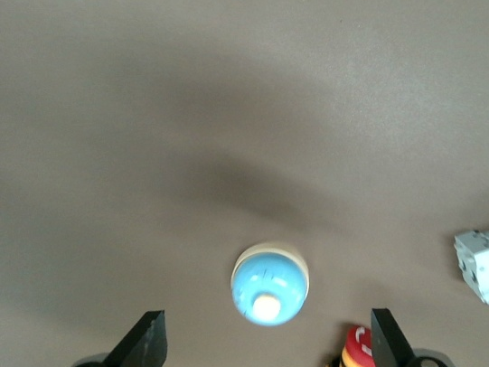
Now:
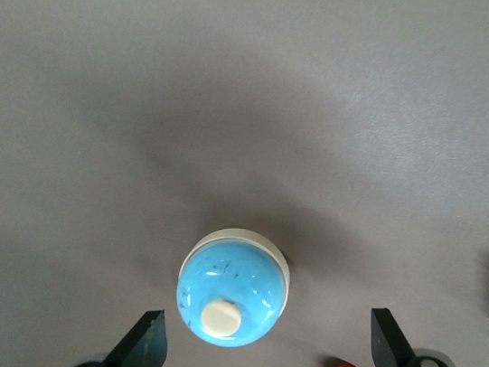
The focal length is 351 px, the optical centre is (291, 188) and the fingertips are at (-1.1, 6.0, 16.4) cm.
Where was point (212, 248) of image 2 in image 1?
[253, 260]
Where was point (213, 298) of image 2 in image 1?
[259, 295]
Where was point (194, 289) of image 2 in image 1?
[245, 290]
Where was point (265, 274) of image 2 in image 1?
[291, 273]
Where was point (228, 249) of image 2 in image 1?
[264, 260]
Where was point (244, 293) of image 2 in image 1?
[279, 288]
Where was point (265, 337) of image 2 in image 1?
[297, 315]
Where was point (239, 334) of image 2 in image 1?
[279, 317]
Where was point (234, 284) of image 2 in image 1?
[271, 283]
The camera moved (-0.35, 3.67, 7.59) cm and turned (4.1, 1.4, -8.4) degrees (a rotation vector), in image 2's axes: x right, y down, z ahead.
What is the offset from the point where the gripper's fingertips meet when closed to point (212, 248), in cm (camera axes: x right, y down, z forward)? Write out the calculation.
In image 1: (253, 260)
Lens distortion: small
Corrected for the turn = (253, 260) rotated by (-4.1, -1.4, 8.4) degrees = (231, 280)
Shift in y = 280 - 248 = 32 px
Pixels from centre = 280 - 188 = 92 px
Depth = (focal length · move down - pixels from centre · move ahead) / shift = (351 · 3.67 - 92 · 7.59) / 32 = (1288.17 - 698.28) / 32 = 589.89 / 32 = 18.4 cm
Right of the camera = (x - centre x) · depth / focal length = (212 - 291) · 18.4 / 351 = -4.1 cm
Down from the camera = (y - centre y) · depth / focal length = (248 - 188) · 18.4 / 351 = 3.1 cm
Offset = (right, down, depth) - fingertips = (-4.1, 3.1, 18.4) - (-1.1, 6.0, 16.4) = (-3.0, -2.9, 2.0) cm
Between the fingers? no
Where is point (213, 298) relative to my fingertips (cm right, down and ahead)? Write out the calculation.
In image 1: (259, 295)
Lens distortion: small
Corrected for the turn = (259, 295) rotated by (-4.1, -1.4, 8.4) degrees = (232, 317)
Shift in x = 232 - 213 = 19 px
Pixels from centre = 232 - 291 = -59 px
Depth = (focal length · move right - pixels from centre · move ahead) / shift = (351 · (-0.35) - (-59) · 7.59) / 19 = (-122.85 - (-447.81)) / 19 = 324.96 / 19 = 17.1 cm
Right of the camera = (x - centre x) · depth / focal length = (213 - 291) · 17.1 / 351 = -3.8 cm
Down from the camera = (y - centre y) · depth / focal length = (298 - 188) · 17.1 / 351 = 5.4 cm
Offset = (right, down, depth) - fingertips = (-3.8, 5.4, 17.1) - (-1.1, 6.0, 16.4) = (-2.7, -0.6, 0.7) cm
Between the fingers? maybe
